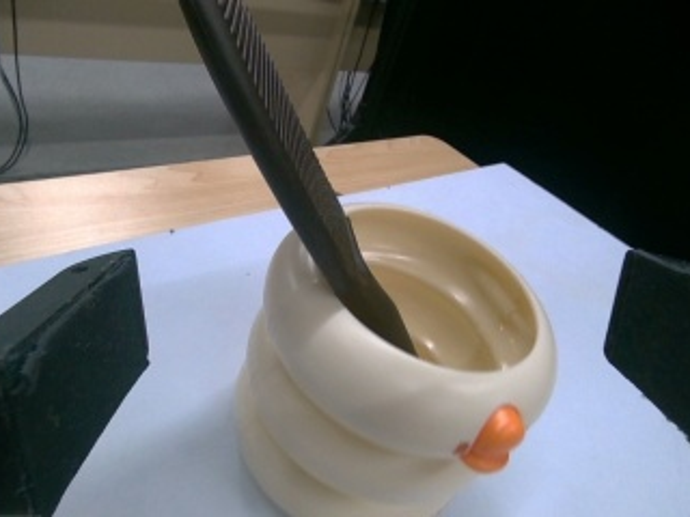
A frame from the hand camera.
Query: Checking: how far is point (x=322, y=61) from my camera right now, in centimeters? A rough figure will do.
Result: 171 cm or so.
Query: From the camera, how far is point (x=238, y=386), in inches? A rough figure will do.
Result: The camera is 8 in from point (x=238, y=386).
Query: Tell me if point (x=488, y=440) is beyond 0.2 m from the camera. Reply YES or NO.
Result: NO.
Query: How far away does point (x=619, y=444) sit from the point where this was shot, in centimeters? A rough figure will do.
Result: Roughly 27 cm from the viewpoint.
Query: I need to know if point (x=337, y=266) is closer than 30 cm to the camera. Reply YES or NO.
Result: YES.
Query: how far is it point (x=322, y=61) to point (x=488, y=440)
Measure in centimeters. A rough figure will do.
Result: About 177 cm, straight-line.
